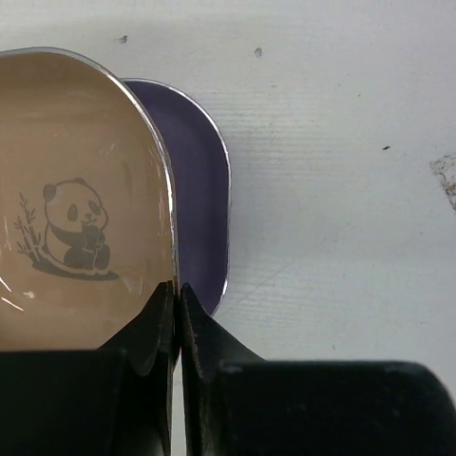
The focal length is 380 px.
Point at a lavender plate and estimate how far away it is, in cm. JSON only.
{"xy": [191, 133], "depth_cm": 18.6}
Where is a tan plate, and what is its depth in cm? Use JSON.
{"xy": [24, 171], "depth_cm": 17.3}
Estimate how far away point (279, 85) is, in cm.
20.7
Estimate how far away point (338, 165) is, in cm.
21.3
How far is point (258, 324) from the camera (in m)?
0.235
